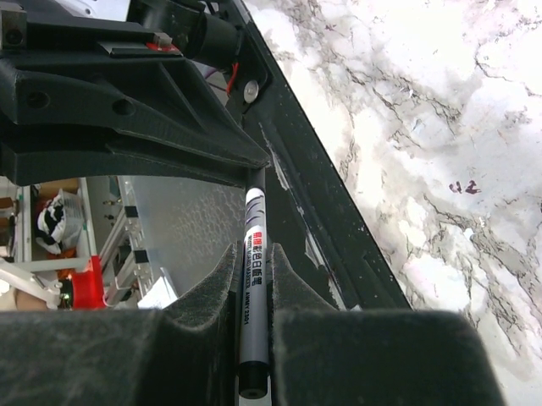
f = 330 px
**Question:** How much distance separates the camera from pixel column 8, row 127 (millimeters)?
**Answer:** 140 mm

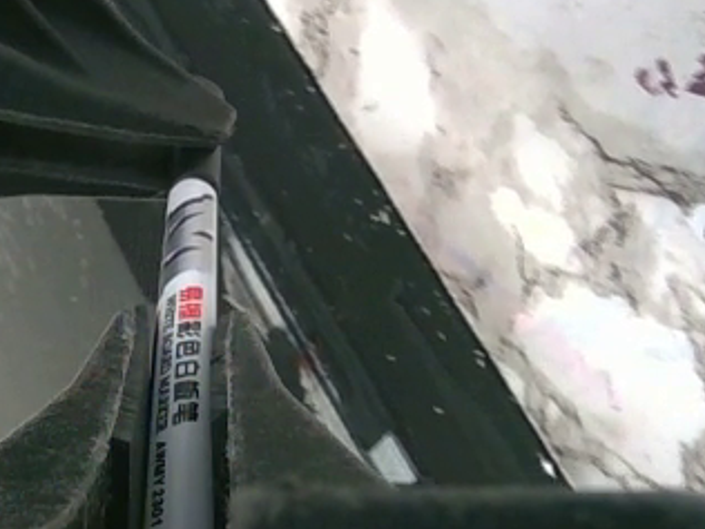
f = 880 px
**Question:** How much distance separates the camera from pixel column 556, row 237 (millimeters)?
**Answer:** 248 mm

